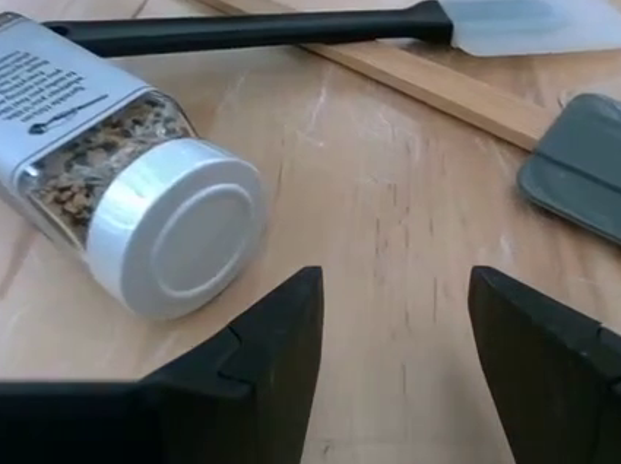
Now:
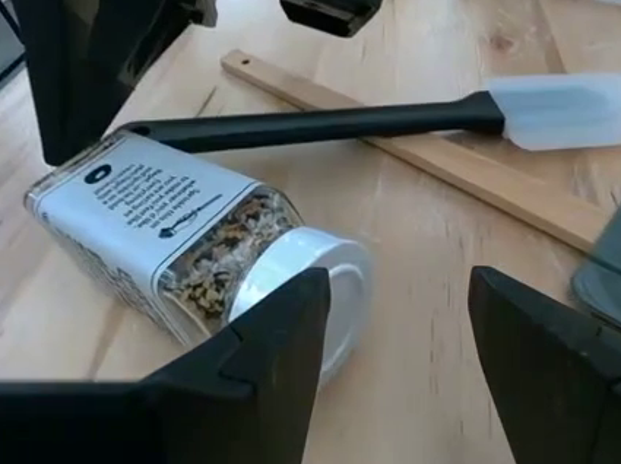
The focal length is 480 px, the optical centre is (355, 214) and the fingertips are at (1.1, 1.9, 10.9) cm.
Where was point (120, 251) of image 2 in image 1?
out of view
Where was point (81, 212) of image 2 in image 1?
out of view
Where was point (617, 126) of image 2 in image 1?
[563, 35]
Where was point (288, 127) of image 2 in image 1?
[218, 26]
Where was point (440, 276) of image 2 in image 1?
[386, 177]
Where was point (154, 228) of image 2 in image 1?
[25, 122]
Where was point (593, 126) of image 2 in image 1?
[541, 34]
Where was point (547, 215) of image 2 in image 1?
[493, 115]
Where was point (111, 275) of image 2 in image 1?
out of view
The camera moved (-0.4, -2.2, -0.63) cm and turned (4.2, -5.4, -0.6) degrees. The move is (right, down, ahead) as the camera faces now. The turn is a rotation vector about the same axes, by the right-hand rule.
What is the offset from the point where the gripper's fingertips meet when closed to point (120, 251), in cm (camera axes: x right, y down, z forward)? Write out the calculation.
In image 1: out of view, so can't triangulate
Depth by eye ≈ 12.7 cm
Right of the camera = (x − centre x) × depth / focal length = (120 − 355) × 12.7 / 480 = -6.2 cm
Down from the camera = (y − centre y) × depth / focal length = (251 − 214) × 12.7 / 480 = 1.0 cm
Offset = (right, down, depth) − fingertips = (-6.2, 1.0, 12.7) − (1.1, 1.9, 10.9) = (-7.3, -0.9, 1.8) cm
Is that point where the fingertips would close? no
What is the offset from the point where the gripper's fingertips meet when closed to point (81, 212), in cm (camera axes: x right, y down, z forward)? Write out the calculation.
In image 1: out of view, so can't triangulate
Depth by eye ≈ 14.0 cm
Right of the camera = (x − centre x) × depth / focal length = (81 − 355) × 14.0 / 480 = -8.0 cm
Down from the camera = (y − centre y) × depth / focal length = (212 − 214) × 14.0 / 480 = -0.1 cm
Offset = (right, down, depth) − fingertips = (-8.0, -0.1, 14.0) − (1.1, 1.9, 10.9) = (-9.1, -2.0, 3.1) cm
Is that point where the fingertips would close? no
